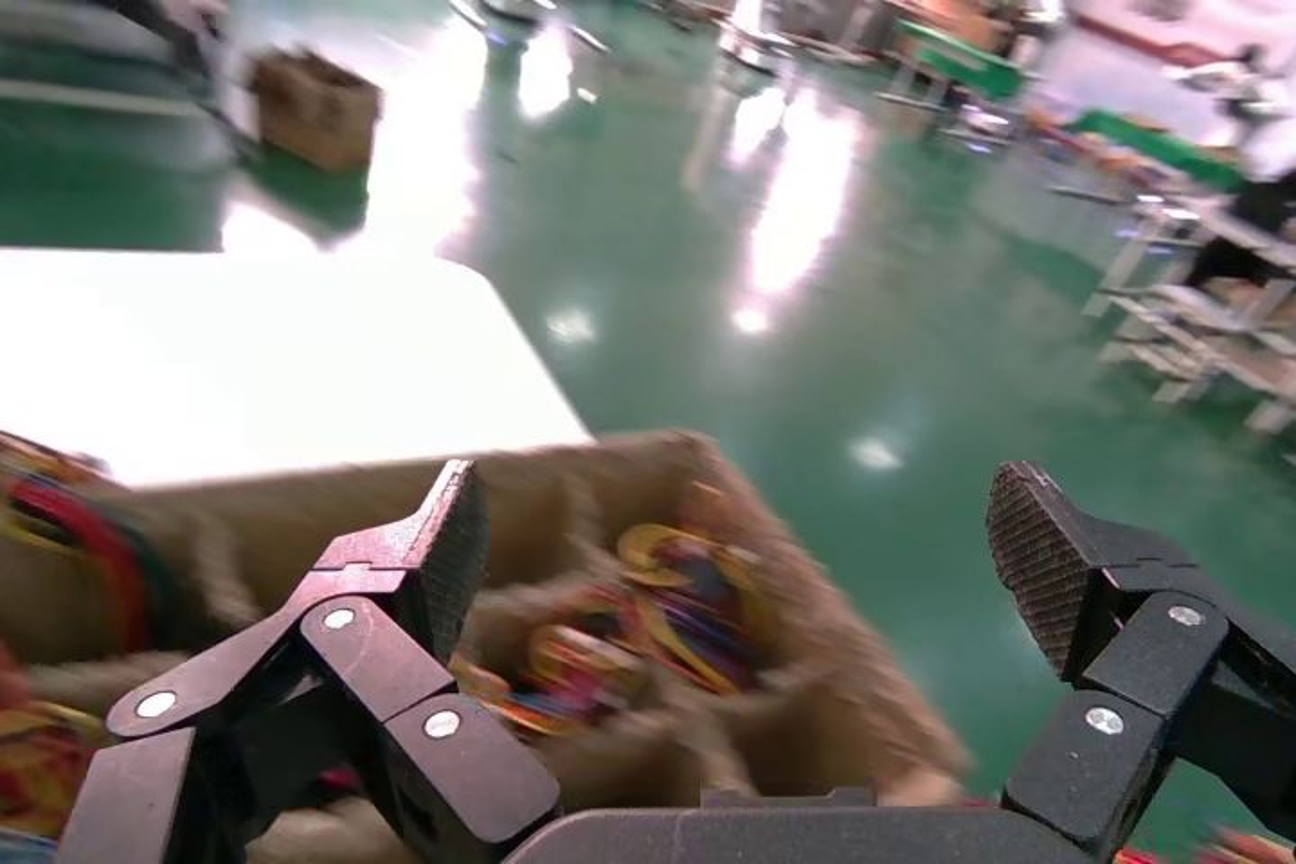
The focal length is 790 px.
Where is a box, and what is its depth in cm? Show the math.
Pixel: (319, 103)
Edge pixels: (248, 81), (374, 135)
Apparent size = sqrt((374 - 248)^2 + (135 - 81)^2) = 137 px
Real size: about 47.4 cm
Distance = focal length * real size / apparent size = 790 * 47.4 / 137 = 273.3 cm
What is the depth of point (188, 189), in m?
2.479
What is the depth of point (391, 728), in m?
0.081
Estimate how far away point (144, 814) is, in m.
0.072
